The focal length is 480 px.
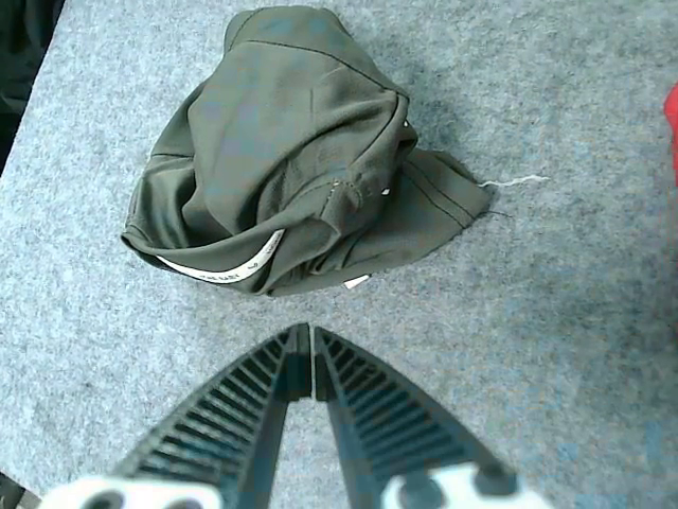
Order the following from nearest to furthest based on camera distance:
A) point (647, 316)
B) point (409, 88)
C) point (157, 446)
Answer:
point (157, 446), point (647, 316), point (409, 88)

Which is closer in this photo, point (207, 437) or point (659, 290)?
point (207, 437)

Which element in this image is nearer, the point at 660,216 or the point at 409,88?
the point at 660,216

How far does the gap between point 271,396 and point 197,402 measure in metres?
0.015

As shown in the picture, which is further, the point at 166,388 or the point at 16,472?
the point at 16,472

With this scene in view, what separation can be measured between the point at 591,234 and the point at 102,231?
30.0cm

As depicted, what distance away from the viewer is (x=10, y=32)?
0.448 m

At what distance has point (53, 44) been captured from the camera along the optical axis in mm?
395

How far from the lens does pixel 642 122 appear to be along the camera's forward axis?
0.217m

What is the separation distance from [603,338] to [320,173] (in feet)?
0.459

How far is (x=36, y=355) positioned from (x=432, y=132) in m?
0.301

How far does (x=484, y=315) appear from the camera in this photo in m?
0.226

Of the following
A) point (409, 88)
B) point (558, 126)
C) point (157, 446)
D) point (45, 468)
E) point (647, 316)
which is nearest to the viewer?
point (157, 446)

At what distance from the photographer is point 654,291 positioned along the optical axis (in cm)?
20.3

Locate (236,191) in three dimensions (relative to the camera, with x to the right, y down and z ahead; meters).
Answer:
(-0.043, -0.028, 0.205)

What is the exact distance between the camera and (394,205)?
23.6 centimetres

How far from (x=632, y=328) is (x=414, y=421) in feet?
0.509

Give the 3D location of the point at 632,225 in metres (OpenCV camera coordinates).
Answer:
(0.130, -0.013, 0.211)

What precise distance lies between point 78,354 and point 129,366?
4.5 cm

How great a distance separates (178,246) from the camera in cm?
25.5

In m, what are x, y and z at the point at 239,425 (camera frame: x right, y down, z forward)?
(-0.019, 0.033, 0.093)

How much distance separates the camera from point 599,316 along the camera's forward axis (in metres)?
0.208

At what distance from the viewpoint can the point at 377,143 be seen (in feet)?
0.616
